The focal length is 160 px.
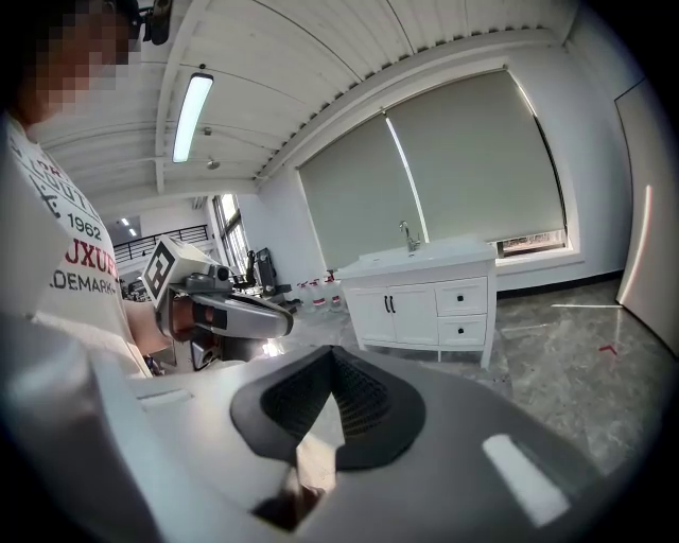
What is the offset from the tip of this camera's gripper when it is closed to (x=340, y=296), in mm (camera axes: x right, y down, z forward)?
(50, 389, 2416)

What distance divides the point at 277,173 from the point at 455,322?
352.4 cm

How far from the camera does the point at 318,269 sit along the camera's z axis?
2.937 metres

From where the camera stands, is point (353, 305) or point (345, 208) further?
point (345, 208)

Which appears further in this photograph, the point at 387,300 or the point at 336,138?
the point at 336,138

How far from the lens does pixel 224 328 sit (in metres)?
0.150

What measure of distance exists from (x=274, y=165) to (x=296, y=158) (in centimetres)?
51.6

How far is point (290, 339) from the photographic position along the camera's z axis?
2026 millimetres

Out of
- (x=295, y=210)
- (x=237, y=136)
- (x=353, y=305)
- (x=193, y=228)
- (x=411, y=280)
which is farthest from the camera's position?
(x=193, y=228)

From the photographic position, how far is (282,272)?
3.580 metres

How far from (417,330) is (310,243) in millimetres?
2286

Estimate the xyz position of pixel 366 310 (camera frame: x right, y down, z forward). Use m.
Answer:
(0.225, 0.321, 1.206)

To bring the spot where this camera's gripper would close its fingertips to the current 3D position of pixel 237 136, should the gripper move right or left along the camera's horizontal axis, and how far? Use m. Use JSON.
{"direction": "left", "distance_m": 1.466}

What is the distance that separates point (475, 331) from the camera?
784 mm

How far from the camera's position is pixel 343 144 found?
6.918 feet

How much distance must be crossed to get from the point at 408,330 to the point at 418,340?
109 millimetres

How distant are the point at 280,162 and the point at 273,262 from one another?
2.186 meters

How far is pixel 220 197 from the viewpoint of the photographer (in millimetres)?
5241

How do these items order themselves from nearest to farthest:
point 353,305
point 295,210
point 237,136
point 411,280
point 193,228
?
point 411,280 < point 353,305 < point 237,136 < point 295,210 < point 193,228

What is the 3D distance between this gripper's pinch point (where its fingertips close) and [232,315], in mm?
115

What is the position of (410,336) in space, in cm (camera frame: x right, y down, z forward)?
(52.9, 49.6, 106.3)

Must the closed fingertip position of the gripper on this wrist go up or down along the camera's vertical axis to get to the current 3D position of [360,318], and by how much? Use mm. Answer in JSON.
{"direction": "down", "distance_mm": 352}

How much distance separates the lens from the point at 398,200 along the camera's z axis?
1.959 m

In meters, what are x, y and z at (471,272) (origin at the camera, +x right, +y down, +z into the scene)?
(0.739, 0.019, 0.737)

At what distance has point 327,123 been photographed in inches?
74.08

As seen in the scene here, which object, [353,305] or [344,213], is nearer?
[353,305]

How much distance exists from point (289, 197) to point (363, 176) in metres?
1.456
